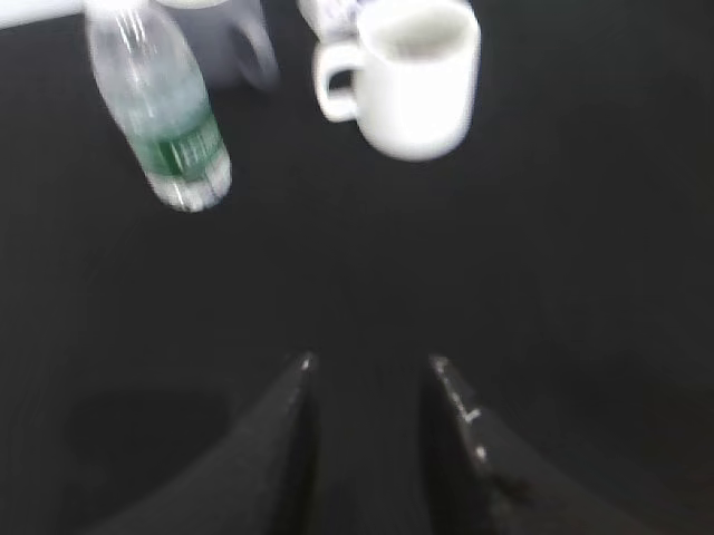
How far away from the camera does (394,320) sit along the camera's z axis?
33.3cm

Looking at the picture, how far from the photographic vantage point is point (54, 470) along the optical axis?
0.944 feet

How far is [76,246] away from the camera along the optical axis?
36.5 cm

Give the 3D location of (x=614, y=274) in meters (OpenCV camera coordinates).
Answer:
(0.162, 0.016, 0.348)

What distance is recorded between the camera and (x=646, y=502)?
27.5 centimetres

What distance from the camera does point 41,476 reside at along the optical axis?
28.6 cm

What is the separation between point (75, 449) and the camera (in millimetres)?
294

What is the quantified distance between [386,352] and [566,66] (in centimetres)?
30.0

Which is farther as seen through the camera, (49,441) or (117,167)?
(117,167)

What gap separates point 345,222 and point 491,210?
3.97 inches

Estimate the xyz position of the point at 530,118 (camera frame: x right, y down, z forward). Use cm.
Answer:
(13.4, -10.1, 42.6)

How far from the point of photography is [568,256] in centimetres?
35.6

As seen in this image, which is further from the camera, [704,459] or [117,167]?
[117,167]

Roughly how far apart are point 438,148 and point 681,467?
24.4cm

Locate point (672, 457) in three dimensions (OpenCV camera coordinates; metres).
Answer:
(0.164, 0.108, 0.287)

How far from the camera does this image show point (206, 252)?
36.2 cm

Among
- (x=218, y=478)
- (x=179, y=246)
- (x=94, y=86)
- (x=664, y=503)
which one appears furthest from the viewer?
(x=94, y=86)

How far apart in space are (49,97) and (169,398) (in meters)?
0.286

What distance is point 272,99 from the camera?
44.2cm

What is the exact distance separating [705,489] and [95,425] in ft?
1.048

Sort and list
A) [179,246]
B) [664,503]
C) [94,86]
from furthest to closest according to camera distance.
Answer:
[94,86]
[179,246]
[664,503]

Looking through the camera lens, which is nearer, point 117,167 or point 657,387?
point 657,387

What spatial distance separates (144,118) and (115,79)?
28 mm
